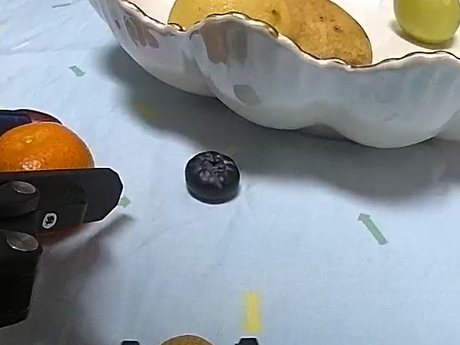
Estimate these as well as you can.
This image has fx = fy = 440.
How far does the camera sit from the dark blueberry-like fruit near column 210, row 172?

~17 cm

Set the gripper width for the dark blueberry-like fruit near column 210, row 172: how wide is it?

~2 cm

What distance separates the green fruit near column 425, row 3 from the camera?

~22 cm

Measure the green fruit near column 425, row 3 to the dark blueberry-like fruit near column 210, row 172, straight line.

~19 cm

